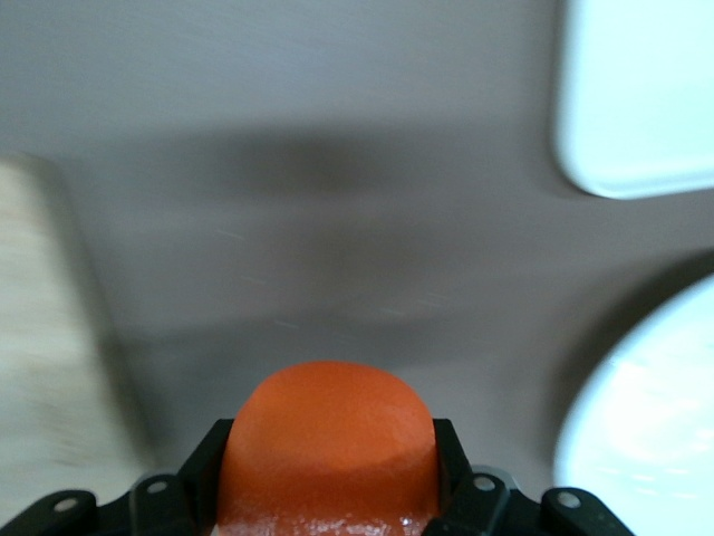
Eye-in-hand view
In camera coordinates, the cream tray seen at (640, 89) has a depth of 204 mm.
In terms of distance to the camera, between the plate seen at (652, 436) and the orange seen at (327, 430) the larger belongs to the plate.
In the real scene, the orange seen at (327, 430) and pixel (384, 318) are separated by 114 mm, point to point.
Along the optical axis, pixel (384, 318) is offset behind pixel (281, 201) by 33 mm.
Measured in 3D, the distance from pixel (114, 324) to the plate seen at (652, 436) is 346 mm.
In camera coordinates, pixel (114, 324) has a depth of 211 mm.
